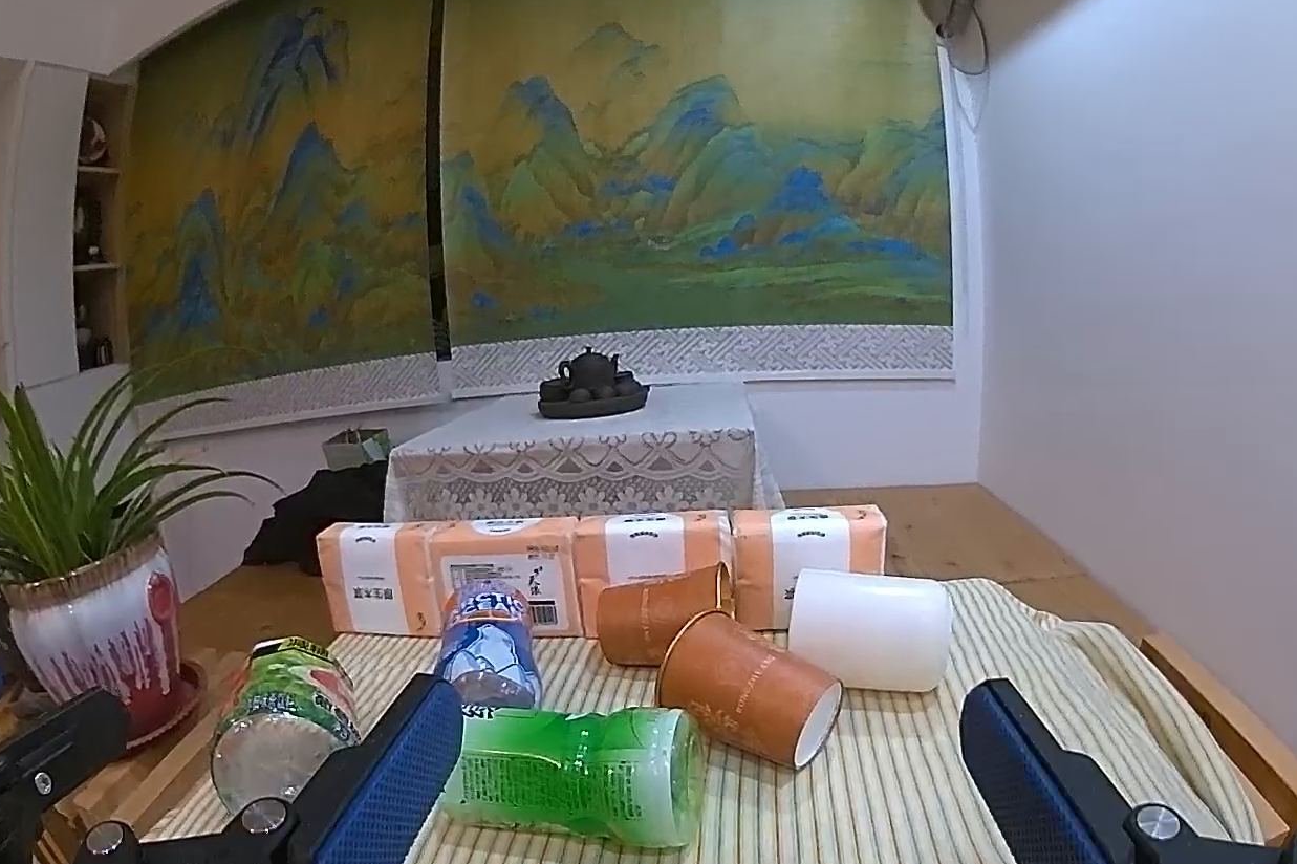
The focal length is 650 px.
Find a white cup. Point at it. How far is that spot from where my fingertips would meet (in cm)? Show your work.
Where the fingertips would meet: at (714, 677), depth ~ 12.9 cm
White cup: at (871, 631), depth ~ 36.2 cm
Forward = object depth - fingertip depth = 36.2 - 12.9 = 23.3 cm
Right of the fingertips ~ 9.3 cm
Down from the fingertips ~ 4.0 cm
Distance = sqrt(forward**2 + right**2 + down**2) = sqrt(23.3**2 + 9.3**2 + 4.0**2) = 25.4 cm
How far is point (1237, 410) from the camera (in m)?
0.72
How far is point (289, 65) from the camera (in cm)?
143.1
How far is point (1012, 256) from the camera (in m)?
1.45
